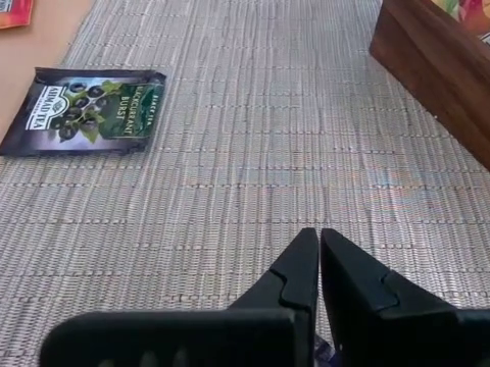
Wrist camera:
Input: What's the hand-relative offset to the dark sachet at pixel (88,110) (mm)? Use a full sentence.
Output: To touch the dark sachet at pixel (88,110), the robot must shift its gripper 127 mm to the left, 30 mm up and 95 mm forward.
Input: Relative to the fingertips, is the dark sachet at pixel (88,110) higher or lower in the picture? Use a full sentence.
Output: The dark sachet at pixel (88,110) is higher in the picture.
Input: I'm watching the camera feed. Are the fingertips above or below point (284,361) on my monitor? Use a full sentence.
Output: In the shot, the fingertips are above point (284,361).
